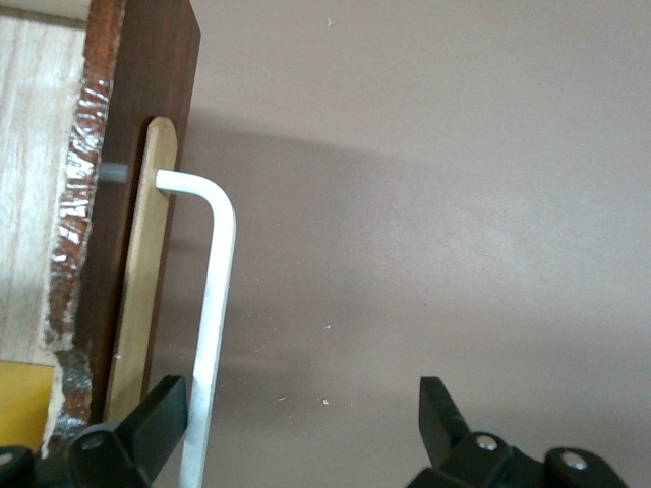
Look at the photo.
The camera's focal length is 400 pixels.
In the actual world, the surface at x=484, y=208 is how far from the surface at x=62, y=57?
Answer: ~0.285 meters
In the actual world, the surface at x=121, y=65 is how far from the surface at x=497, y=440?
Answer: ~0.152 meters
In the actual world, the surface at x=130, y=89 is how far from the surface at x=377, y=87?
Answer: ~0.222 meters
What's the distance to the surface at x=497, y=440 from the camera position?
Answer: ~0.105 meters
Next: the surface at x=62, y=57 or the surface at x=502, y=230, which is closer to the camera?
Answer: the surface at x=62, y=57
